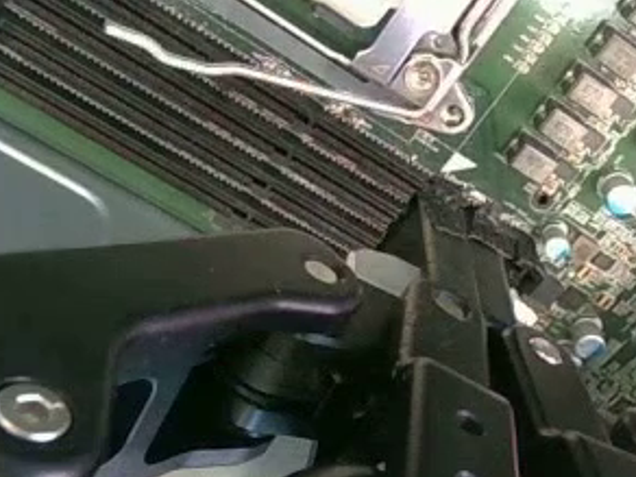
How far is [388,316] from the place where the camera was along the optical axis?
119 mm

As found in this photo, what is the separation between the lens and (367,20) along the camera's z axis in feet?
0.622

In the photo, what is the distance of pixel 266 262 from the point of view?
10.7cm

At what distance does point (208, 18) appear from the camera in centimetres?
19.9

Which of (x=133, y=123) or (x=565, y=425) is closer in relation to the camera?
(x=565, y=425)

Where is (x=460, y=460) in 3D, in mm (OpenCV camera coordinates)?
(14, 22, 83)

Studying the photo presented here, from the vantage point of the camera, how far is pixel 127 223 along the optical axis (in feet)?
0.717

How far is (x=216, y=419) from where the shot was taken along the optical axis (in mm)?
107

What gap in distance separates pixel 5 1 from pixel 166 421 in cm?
12.8

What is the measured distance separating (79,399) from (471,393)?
0.142ft

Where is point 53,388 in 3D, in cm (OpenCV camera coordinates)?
(-2.2, 1.3, 7.4)

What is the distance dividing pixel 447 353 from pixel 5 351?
0.174 ft

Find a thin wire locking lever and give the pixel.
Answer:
[264, 75]

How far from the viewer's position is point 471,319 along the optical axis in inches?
4.69

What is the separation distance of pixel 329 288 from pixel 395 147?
10.8 cm

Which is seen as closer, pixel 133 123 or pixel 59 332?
pixel 59 332

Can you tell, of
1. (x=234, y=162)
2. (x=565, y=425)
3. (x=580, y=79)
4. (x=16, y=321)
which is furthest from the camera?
(x=234, y=162)

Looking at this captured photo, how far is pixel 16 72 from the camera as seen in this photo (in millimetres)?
207
